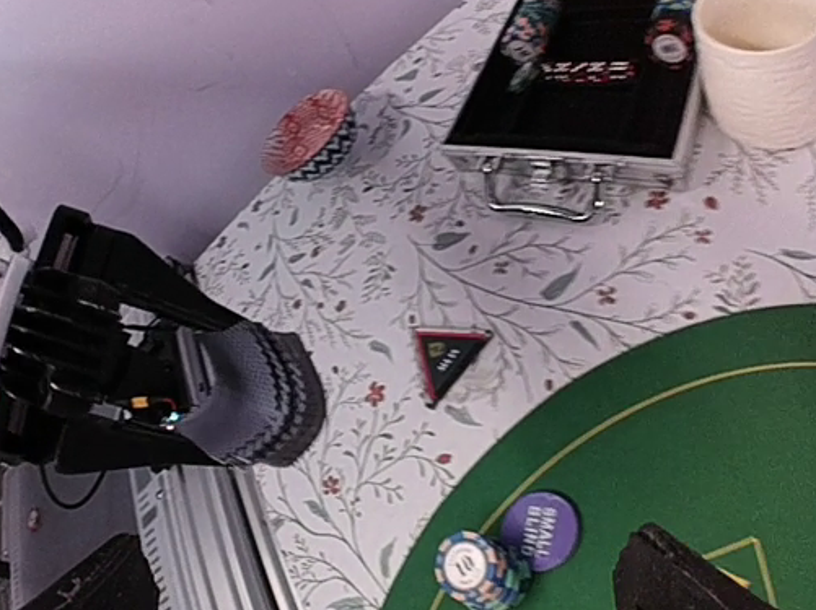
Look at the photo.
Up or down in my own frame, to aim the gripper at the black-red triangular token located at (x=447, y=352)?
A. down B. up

A

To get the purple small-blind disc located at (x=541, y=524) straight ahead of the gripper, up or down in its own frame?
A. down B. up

A

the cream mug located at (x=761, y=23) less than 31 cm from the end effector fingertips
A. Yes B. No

B

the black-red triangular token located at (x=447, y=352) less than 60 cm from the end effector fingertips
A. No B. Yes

B

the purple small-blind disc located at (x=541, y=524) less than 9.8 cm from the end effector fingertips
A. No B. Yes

A

